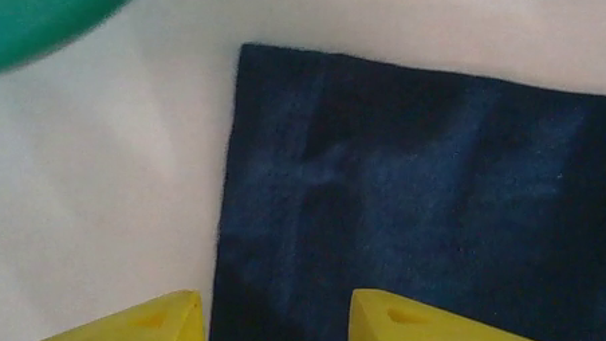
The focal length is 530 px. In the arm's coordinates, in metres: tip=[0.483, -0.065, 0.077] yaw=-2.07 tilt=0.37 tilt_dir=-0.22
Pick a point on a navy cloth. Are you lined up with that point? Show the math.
Navy cloth: pixel (527, 210)
Going straight down, the gripper lands at: (295, 230)
Error right in the image ≈ 0.060 m
Error up in the image ≈ 0.007 m
Image right, in the arm's axes = (cos(yaw), sin(yaw)) = (cos(-2.07), sin(-2.07)) = (-0.479, -0.878)
Image up, in the arm's axes = (-sin(yaw), cos(yaw)) = (0.878, -0.479)
Move = error right * image right + error up * image up = 0.060 * (-0.479, -0.878) + 0.007 * (0.878, -0.479) = (-0.023, -0.056) m
New position = tip + move = (0.483, -0.065) + (-0.023, -0.056) = (0.460, -0.121) m
Length of the move = sqrt((-0.023)^2 + (-0.056)^2) = 0.061 m
Lined up (within 0.02 m)? 0.061 >= 0.02, so no
